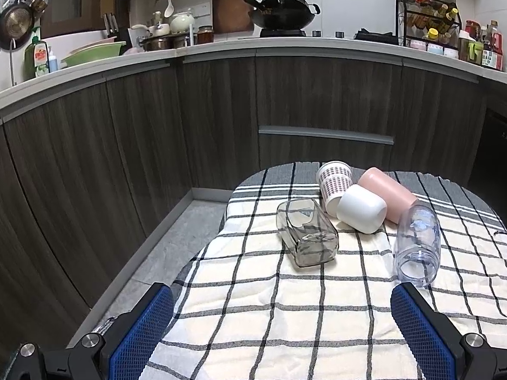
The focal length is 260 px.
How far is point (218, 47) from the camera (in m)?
0.93
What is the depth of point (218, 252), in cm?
38.9
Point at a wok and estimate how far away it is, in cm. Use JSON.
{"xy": [282, 10], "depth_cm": 95.4}
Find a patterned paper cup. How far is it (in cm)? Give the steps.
Position in the image: (335, 185)
Endpoints: (320, 192), (352, 183)
Size in the image = sqrt((352 - 320)^2 + (192 - 183)^2) = 33 px
True size: about 6.0 cm
Depth = focal length * true size / size in the image = 260 * 6.0 / 33 = 47.3 cm
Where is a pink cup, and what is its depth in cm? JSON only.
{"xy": [388, 194], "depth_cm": 43.0}
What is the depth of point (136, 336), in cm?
7.1
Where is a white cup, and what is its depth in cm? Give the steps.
Position in the image: (361, 208)
Endpoints: (352, 227), (372, 192)
Size in the image = sqrt((372 - 352)^2 + (227 - 192)^2) = 40 px
True size: about 6.6 cm
Depth = focal length * true size / size in the image = 260 * 6.6 / 40 = 42.9 cm
